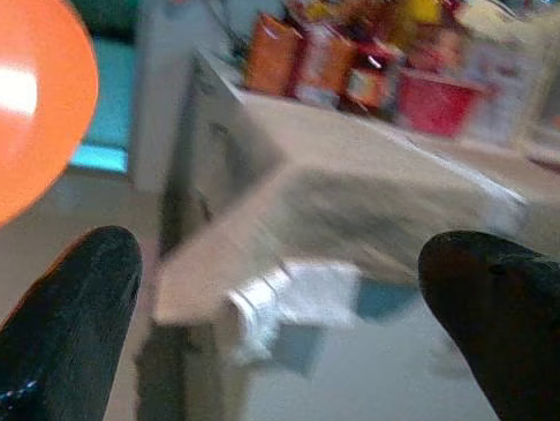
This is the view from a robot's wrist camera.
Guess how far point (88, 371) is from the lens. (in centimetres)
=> 6.9
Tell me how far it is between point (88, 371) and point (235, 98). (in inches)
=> 24.3
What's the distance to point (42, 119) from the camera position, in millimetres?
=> 275
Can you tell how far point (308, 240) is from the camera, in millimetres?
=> 378
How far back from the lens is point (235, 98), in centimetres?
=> 65.8
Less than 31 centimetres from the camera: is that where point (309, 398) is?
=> Nope
